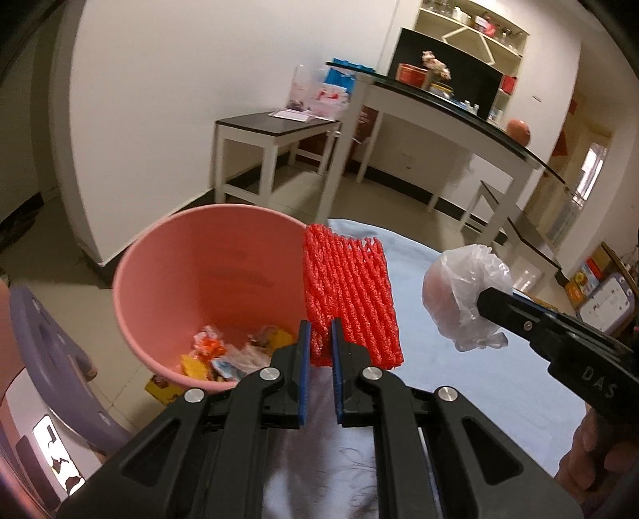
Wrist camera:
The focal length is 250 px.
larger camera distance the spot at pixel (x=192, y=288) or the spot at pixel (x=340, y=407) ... the spot at pixel (x=192, y=288)
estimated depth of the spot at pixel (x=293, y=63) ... 111.1 centimetres
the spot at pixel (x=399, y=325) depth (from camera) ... 25.6 centimetres
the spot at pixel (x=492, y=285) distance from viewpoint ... 12.4 centimetres
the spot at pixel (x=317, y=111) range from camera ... 140.4 centimetres
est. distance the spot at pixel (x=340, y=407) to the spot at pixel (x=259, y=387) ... 2.7 centimetres
